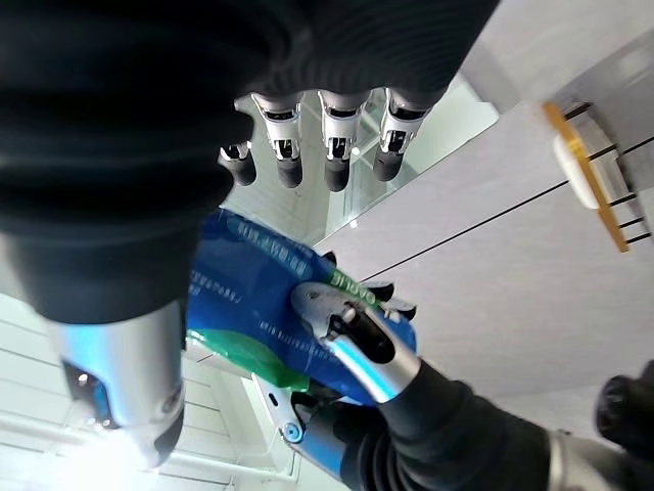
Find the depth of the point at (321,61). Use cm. 7.8 centimetres
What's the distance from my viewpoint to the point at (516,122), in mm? 550 millimetres
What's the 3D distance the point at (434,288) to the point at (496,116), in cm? 51.8 centimetres
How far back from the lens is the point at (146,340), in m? 0.083 metres
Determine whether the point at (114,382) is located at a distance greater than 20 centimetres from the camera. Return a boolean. False
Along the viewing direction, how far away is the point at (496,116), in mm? 547 millimetres
